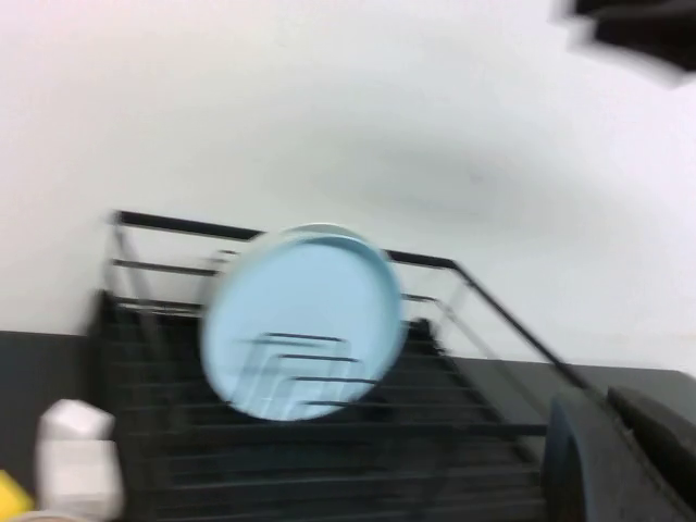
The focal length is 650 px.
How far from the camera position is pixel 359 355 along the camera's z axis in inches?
26.09

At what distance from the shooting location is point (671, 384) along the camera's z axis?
1.090 m

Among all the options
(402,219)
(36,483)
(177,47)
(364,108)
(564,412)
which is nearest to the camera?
(564,412)

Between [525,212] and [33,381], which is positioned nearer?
[33,381]

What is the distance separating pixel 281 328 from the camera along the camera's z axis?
62.0cm

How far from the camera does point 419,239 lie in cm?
79.6

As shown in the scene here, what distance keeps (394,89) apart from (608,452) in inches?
24.65

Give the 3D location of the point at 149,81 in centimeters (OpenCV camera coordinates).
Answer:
(-17.2, -16.7, 58.5)

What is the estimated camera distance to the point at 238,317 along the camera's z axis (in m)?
0.593

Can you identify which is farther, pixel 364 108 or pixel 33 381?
pixel 364 108

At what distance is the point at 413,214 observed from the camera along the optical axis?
0.773 metres

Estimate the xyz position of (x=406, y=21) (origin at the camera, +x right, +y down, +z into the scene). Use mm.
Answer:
(60, -242, 641)

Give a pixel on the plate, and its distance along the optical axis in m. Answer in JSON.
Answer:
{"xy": [301, 322], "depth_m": 0.628}

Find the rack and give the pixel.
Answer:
[327,446]

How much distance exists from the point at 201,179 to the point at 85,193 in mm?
107

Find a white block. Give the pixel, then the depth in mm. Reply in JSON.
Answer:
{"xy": [76, 450], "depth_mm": 489}

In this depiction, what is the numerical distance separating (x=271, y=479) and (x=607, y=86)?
58.5 centimetres

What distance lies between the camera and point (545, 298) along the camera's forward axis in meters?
0.937

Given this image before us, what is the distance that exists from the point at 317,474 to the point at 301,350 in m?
0.116

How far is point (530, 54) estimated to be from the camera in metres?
0.715
